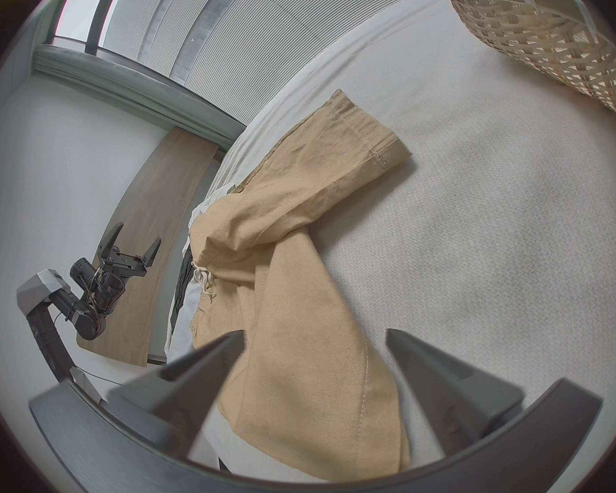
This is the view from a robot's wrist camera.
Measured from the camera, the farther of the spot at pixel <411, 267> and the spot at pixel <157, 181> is the spot at pixel <157, 181>.
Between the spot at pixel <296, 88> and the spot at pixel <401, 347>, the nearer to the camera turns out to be the spot at pixel <401, 347>.
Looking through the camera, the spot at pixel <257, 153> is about 18 inches away.
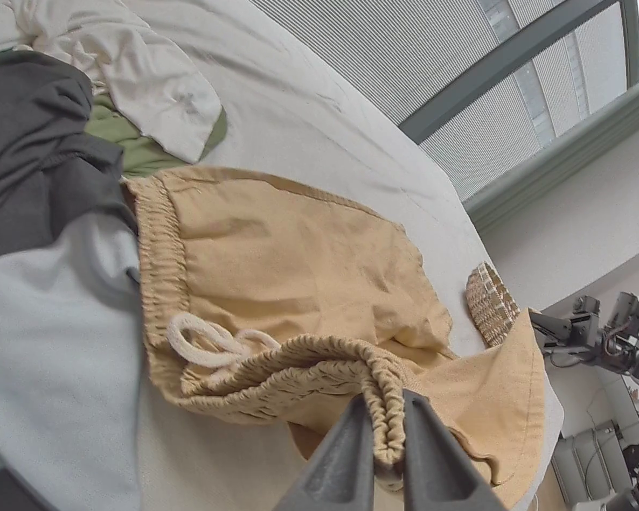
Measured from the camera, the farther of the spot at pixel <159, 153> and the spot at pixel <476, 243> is the spot at pixel <476, 243>.
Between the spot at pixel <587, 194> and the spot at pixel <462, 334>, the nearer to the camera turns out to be the spot at pixel <462, 334>.
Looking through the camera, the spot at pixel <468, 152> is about 57 inches away.
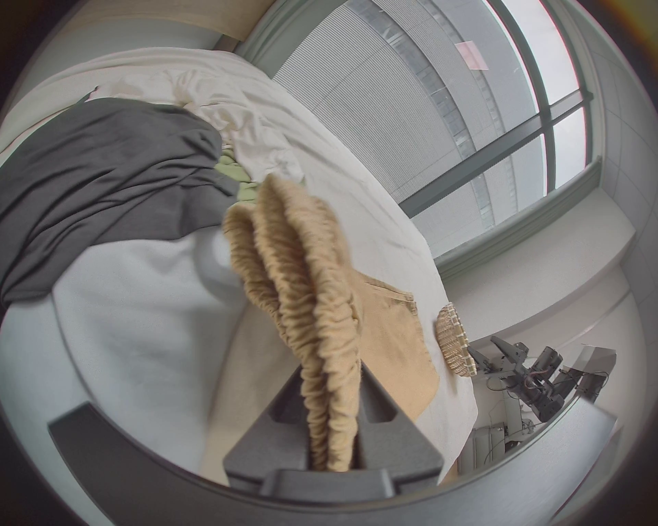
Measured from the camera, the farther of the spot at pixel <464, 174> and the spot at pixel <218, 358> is the spot at pixel <464, 174>.
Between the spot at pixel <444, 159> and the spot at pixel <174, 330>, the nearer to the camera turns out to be the spot at pixel <174, 330>.
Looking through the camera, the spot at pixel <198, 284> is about 4 inches away.
